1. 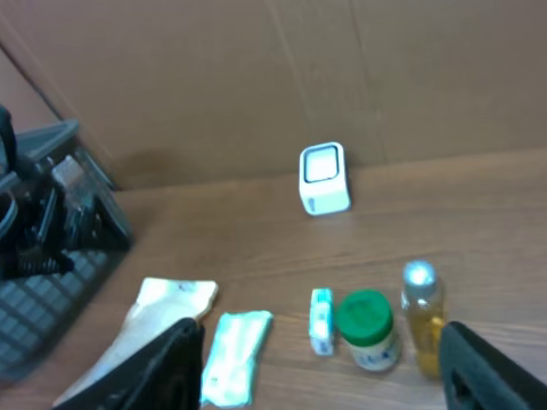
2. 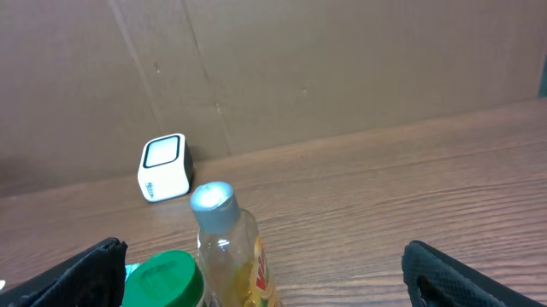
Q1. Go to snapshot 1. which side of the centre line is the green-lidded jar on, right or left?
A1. Right.

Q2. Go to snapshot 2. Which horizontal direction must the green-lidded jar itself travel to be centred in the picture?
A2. Right.

